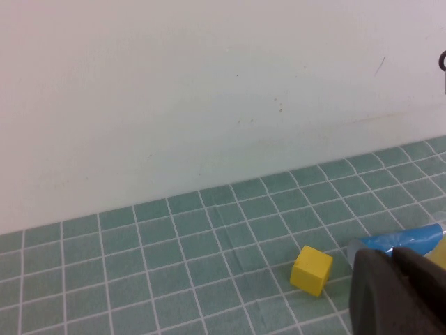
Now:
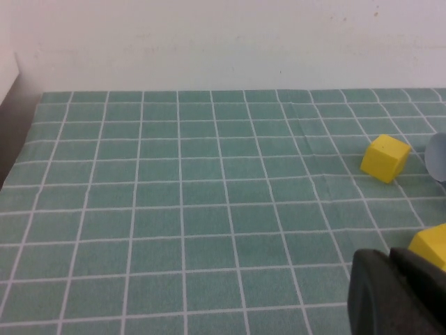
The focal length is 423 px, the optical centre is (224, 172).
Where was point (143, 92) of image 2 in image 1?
[61, 223]
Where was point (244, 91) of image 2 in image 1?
[167, 200]
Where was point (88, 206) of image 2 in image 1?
out of view
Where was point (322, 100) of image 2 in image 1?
[244, 195]
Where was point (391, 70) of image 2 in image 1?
[304, 152]
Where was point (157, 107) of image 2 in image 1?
[78, 241]
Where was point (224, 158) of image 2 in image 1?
[156, 299]
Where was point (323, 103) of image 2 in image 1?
[246, 199]
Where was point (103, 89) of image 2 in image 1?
[18, 229]
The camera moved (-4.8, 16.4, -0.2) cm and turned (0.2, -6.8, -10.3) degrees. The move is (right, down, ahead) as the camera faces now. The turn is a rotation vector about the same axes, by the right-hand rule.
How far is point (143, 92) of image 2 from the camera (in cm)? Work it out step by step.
Same point in image 1: (61, 223)
Lens distortion: small
With the camera's turn undone = (61, 223) rotated by (-0.2, 6.8, 10.3) degrees = (110, 198)
Disparity in y = 198 - 92 = 106 px
Pixels from centre = 198 - 172 = 26 px
Depth = (focal length · move down - pixels from centre · move ahead) / disparity = (423 · 16.4 - 26 · (-0.2)) / 106 = (6937.2 - (-5.2)) / 106 = 6942.4 / 106 = 65.5 cm
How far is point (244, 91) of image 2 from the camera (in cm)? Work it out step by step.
Same point in image 1: (167, 200)
Lens distortion: small
With the camera's turn undone = (167, 200) rotated by (-0.2, 6.8, 10.3) degrees = (213, 195)
Disparity in y = 195 - 91 = 104 px
Pixels from centre = 195 - 172 = 23 px
Depth = (focal length · move down - pixels from centre · move ahead) / disparity = (423 · 16.4 - 23 · (-0.2)) / 104 = (6937.2 - (-4.6)) / 104 = 6941.8 / 104 = 66.7 cm
